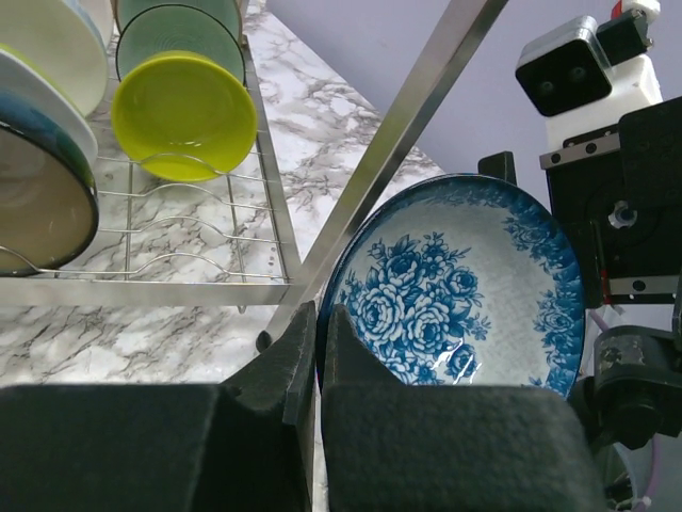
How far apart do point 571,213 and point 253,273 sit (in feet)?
0.88

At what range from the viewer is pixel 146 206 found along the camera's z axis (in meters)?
0.39

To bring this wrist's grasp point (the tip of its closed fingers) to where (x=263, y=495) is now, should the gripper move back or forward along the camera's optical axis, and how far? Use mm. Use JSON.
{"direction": "back", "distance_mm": 88}

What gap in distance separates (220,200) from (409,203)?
0.32 m

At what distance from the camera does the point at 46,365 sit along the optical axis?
27.6cm

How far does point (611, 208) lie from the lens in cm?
23.4

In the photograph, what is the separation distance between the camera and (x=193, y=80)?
331mm

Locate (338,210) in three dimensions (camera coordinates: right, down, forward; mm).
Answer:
(-4, -29, 243)

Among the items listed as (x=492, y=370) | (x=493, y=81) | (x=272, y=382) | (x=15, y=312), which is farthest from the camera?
(x=493, y=81)

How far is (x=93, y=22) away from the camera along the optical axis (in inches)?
12.00

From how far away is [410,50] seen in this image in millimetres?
664

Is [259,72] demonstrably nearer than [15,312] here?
No

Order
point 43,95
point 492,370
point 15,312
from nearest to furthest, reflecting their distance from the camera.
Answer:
point 492,370, point 43,95, point 15,312

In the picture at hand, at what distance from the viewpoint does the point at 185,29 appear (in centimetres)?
37.3

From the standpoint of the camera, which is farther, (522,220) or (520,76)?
(520,76)

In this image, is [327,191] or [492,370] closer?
[492,370]

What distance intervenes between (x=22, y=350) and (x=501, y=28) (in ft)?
2.14

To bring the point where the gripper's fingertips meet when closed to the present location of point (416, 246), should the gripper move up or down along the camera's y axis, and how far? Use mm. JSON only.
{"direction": "up", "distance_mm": 24}

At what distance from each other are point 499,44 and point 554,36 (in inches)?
16.15

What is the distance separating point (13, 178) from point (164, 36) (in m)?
0.20

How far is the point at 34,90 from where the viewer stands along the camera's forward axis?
0.25 metres

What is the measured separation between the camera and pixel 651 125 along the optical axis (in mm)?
202

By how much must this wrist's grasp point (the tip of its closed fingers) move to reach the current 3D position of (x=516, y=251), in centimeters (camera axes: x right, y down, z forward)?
(7.8, -2.3, 2.3)

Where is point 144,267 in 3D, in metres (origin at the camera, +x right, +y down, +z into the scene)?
(-0.166, 0.005, 0.344)

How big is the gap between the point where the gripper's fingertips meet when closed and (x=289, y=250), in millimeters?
201

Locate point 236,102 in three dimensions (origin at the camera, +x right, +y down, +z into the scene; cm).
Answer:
(-9.2, -13.4, 35.2)
